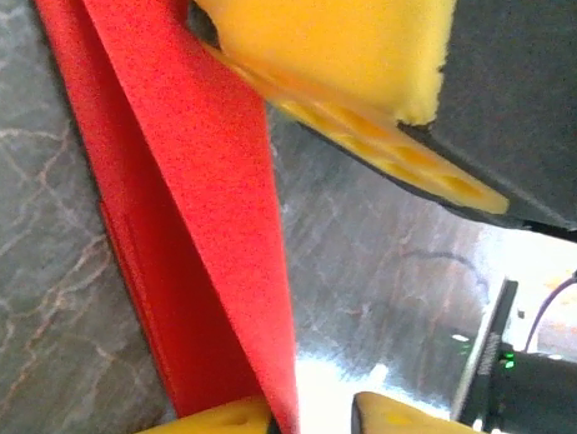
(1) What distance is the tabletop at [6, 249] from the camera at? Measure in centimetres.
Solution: Around 6.0 cm.
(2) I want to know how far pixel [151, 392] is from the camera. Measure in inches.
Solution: Around 3.2 in.
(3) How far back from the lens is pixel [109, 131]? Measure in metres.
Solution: Around 0.068 m.
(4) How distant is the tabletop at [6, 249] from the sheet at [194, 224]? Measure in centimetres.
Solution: Around 2.5 cm.
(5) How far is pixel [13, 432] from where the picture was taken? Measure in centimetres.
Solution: Around 6.2 cm.
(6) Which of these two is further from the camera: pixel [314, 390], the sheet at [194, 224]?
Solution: Pixel [314, 390].
